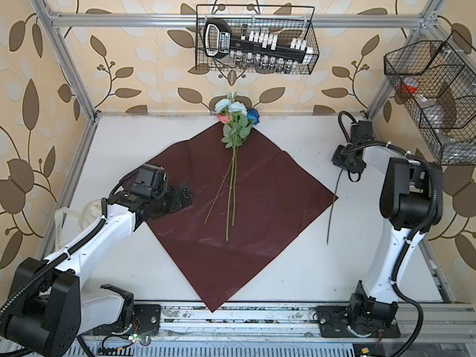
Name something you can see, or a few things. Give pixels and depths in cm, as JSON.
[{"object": "black tool in basket", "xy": [218, 41], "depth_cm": 88.1}]
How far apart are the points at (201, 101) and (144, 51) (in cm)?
30.8
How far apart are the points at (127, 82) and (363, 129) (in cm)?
85.1
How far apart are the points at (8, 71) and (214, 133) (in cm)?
68.8
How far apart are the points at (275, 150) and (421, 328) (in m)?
0.648
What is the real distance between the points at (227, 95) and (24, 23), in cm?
71.6
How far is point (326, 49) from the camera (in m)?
1.038
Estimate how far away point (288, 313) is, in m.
0.771
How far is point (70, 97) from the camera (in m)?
1.136
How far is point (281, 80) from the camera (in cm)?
113.7
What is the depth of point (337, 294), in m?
0.800
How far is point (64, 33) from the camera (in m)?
0.994
